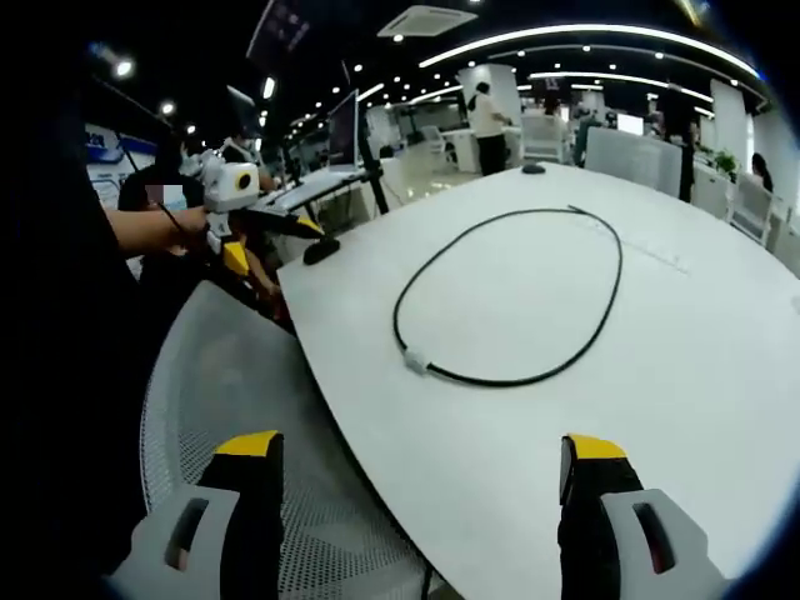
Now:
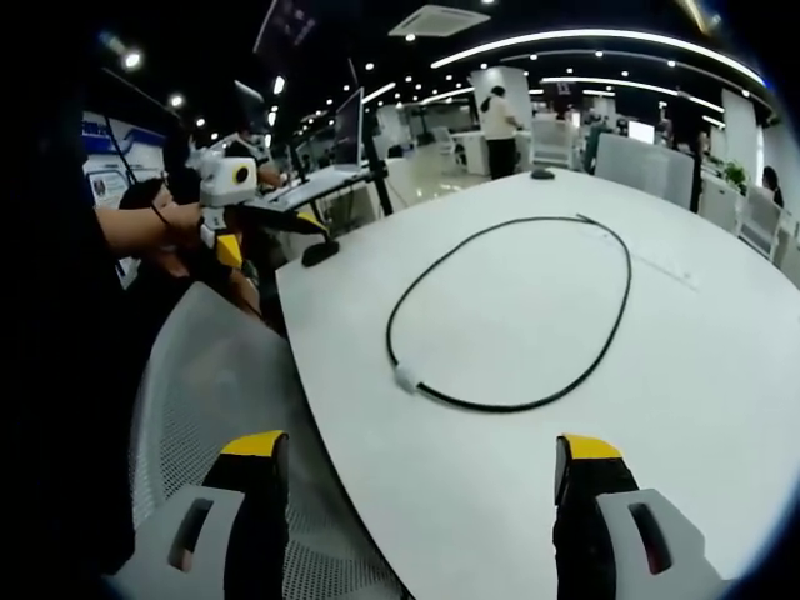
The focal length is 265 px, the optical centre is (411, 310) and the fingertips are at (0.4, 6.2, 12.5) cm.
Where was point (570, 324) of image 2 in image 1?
[564, 308]
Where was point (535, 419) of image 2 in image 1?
[534, 394]
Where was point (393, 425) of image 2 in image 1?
[405, 407]
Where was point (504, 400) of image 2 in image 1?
[506, 376]
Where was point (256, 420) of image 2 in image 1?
[269, 412]
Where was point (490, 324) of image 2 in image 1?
[490, 309]
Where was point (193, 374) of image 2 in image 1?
[204, 367]
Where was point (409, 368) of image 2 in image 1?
[417, 351]
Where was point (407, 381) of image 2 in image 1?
[416, 363]
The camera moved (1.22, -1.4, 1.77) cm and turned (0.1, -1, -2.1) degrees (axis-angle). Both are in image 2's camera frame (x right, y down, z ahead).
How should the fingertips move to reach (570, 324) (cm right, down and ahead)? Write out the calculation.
Same point in image 1: (564, 308)
Lens distortion: too large to triangulate
Depth ≈ 29.1 cm
Right of the camera ≈ 20.0 cm
Down from the camera ≈ 1.7 cm
Offset = (right, down, depth) - fingertips = (20.0, 1.7, 29.1) - (0.4, 6.2, 12.5) = (19.6, -4.5, 16.6) cm
Would closing now pinch that exact spot? no
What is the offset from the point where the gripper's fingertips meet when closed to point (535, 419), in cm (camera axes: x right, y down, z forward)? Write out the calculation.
Same point in image 1: (534, 394)
Lens distortion: too large to triangulate
Depth ≈ 21.4 cm
Right of the camera ≈ 11.6 cm
Down from the camera ≈ 10.2 cm
Offset = (right, down, depth) - fingertips = (11.6, 10.2, 21.4) - (0.4, 6.2, 12.5) = (11.2, 4.0, 8.9) cm
Would closing now pinch that exact spot? no
